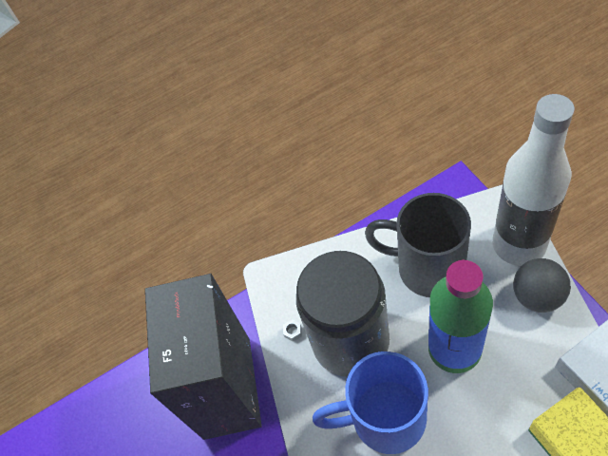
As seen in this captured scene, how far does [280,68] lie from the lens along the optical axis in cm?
193.2

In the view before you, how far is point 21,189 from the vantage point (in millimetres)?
1841

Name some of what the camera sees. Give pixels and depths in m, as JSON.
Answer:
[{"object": "nut", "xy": [294, 334], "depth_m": 0.727}, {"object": "ball", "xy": [541, 285], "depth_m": 0.669}, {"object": "bottle", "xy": [459, 317], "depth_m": 0.582}, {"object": "box", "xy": [200, 358], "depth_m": 0.564}]

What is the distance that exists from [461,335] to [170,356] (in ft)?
0.85

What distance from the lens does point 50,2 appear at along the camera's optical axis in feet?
7.36

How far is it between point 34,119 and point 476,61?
1288mm

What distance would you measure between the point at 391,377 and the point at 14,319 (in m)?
1.25

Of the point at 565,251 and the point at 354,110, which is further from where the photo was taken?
the point at 354,110

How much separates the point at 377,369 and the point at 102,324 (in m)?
1.09

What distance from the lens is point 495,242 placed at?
2.437 ft

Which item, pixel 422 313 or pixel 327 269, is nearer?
pixel 327 269

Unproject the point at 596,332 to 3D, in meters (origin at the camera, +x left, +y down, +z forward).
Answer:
(-0.290, 0.104, 0.661)

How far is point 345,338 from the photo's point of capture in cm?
60.5

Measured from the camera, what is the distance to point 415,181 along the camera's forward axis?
1666mm

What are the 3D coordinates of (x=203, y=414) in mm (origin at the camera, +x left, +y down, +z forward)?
(94, 175, 625)

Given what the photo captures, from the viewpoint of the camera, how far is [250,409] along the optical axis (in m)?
0.65

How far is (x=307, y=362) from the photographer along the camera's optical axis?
2.361ft

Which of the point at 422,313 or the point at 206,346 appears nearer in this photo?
the point at 206,346
